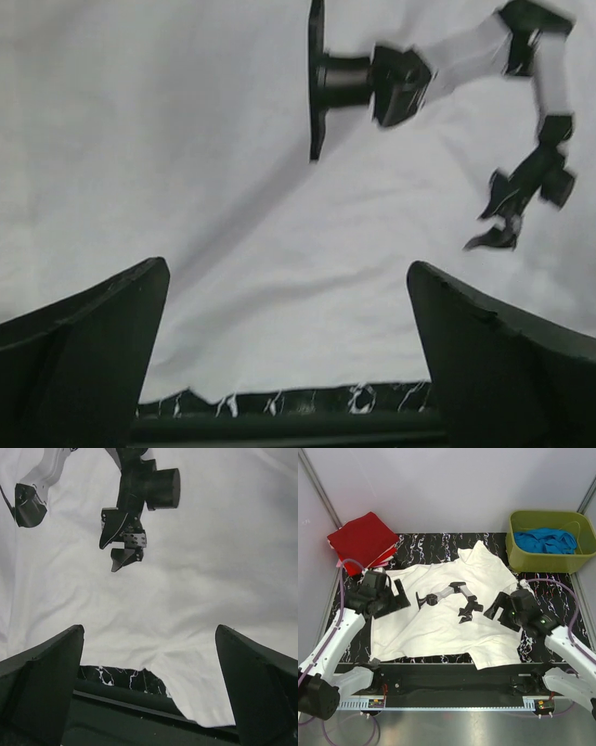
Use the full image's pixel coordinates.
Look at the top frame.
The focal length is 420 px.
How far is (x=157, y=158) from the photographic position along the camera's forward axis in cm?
27.0

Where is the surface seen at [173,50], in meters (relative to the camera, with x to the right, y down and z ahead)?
(-0.076, -0.107, 0.256)

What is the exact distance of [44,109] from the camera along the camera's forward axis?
0.240 meters

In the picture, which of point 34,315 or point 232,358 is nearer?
point 34,315

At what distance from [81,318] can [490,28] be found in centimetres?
35.6

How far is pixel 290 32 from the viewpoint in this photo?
277 mm

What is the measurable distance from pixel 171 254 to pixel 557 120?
351 millimetres

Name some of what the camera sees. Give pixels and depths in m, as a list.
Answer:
- shirt [162,115]: 0.264 m

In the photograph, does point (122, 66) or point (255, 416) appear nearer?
point (122, 66)

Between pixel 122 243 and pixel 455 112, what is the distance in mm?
270

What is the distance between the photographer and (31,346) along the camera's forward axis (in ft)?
0.237

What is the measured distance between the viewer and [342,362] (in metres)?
0.367

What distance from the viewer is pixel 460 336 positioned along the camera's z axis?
0.107 meters

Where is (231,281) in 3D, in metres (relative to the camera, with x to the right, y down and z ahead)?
(-0.049, 0.042, 0.310)

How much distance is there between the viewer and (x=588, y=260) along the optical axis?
0.444 m

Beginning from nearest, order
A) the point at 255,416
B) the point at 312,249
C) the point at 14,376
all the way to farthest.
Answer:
the point at 14,376, the point at 312,249, the point at 255,416

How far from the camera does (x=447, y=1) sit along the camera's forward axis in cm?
31.0

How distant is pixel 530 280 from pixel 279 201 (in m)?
0.281
